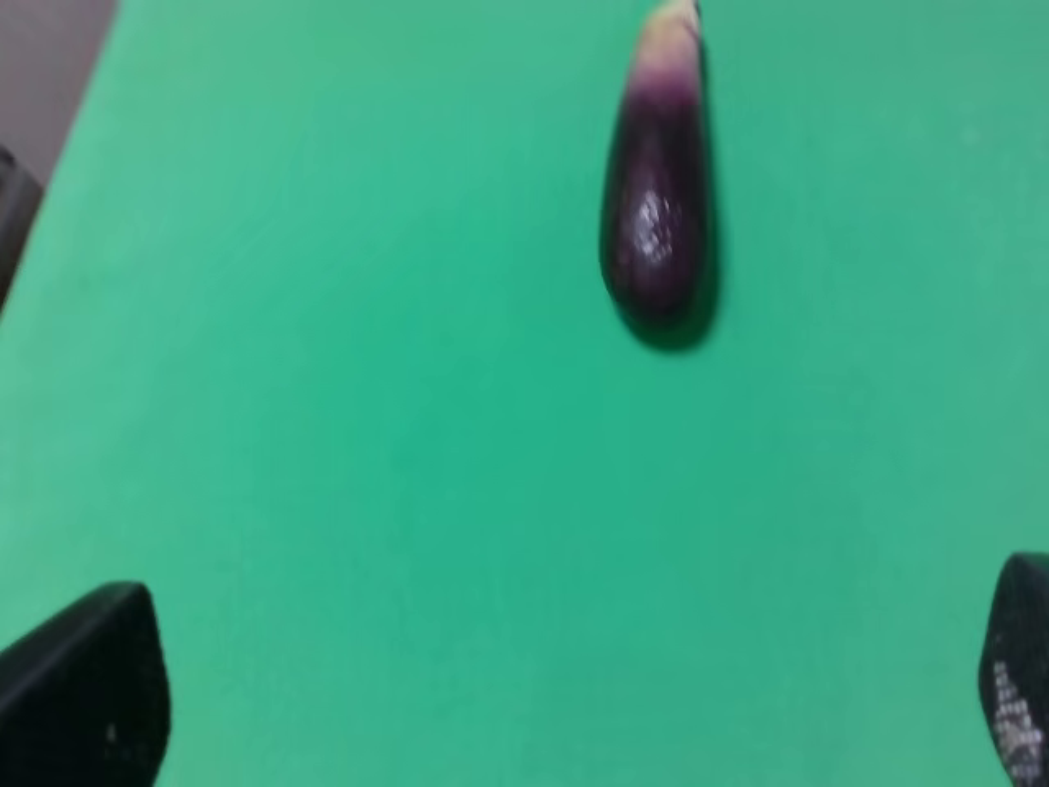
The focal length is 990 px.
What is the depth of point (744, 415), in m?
0.39
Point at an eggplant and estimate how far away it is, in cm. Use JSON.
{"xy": [653, 250], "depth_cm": 37.8}
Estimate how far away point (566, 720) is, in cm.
35.6
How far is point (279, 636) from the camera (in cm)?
37.0
